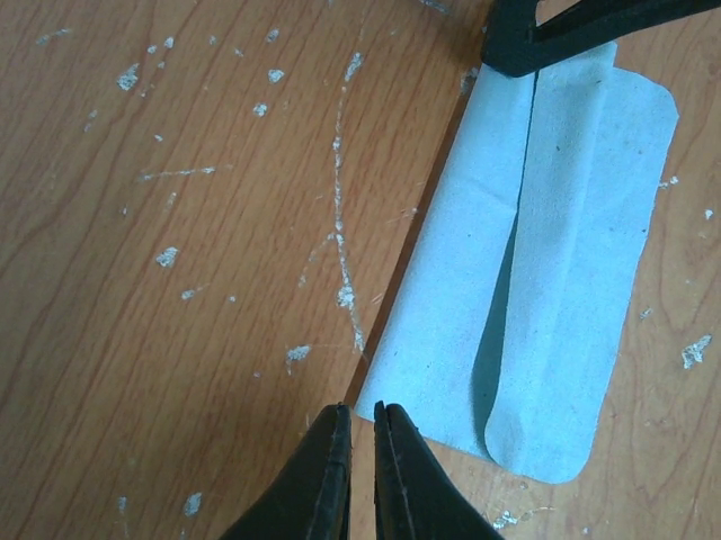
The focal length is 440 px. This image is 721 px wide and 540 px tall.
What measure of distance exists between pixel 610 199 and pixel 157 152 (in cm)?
14.1

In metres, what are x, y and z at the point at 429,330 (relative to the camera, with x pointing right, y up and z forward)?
(0.021, -0.017, 0.128)

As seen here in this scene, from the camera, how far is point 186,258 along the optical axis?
126 millimetres

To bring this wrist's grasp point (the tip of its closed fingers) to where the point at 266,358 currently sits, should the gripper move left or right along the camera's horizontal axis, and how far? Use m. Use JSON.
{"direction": "left", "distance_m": 0.027}

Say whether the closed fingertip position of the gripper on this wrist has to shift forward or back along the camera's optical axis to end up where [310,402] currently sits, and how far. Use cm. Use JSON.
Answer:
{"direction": "forward", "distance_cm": 2.9}

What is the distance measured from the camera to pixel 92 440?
4.60 inches

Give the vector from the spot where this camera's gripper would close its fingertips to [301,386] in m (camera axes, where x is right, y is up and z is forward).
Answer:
(-0.017, 0.002, 0.029)

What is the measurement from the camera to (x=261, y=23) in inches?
5.42

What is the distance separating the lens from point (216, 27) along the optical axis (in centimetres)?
13.6

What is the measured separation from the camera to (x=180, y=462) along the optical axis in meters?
0.12

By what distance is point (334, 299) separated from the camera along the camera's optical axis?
0.13 m

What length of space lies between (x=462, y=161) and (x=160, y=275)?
95 mm

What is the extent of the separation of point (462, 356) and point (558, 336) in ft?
0.10

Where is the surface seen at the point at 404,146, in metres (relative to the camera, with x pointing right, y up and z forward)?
(0.015, 0.039, 0.137)

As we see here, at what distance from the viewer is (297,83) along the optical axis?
0.14 meters

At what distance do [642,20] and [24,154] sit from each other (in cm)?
16.8

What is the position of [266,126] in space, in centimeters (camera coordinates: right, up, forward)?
(-2.7, 4.4, 13.3)

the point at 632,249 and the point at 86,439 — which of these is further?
the point at 632,249

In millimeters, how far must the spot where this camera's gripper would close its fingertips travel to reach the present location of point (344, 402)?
30

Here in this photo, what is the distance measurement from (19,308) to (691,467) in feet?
0.66

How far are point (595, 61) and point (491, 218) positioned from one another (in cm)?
6.4

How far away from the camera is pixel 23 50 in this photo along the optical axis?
12.9 cm

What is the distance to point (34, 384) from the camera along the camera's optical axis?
0.385ft

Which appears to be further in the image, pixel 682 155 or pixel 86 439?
pixel 682 155
